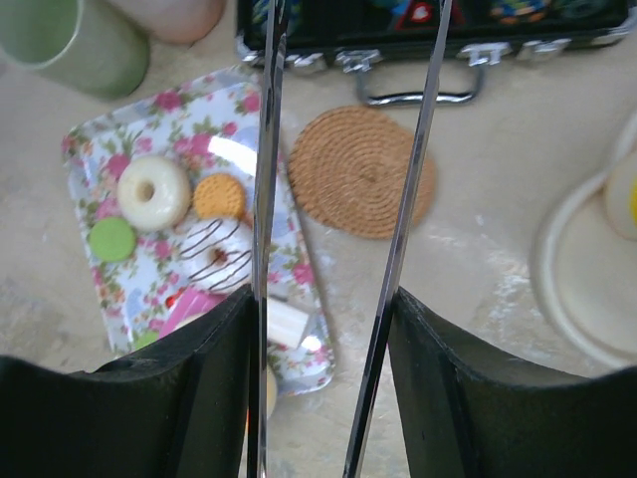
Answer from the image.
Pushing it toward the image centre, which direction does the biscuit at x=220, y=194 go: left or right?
Right.
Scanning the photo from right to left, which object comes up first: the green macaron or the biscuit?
The biscuit.
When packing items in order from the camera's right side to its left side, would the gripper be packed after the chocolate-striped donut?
No.
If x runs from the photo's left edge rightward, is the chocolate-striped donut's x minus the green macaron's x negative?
No.
